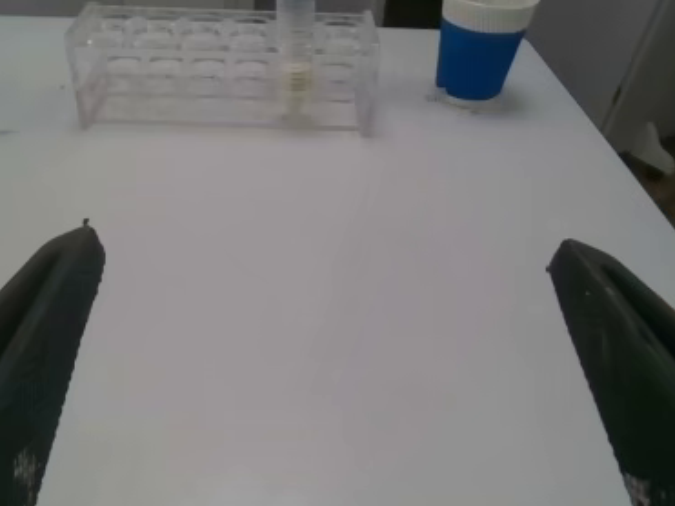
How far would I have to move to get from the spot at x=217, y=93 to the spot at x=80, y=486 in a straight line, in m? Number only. 0.325
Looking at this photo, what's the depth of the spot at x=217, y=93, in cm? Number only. 47.1
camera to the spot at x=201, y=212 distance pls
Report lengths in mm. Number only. 392
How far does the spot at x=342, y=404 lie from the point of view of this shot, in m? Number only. 0.286
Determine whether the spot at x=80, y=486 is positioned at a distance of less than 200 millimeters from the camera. no
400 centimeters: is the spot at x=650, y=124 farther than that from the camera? no
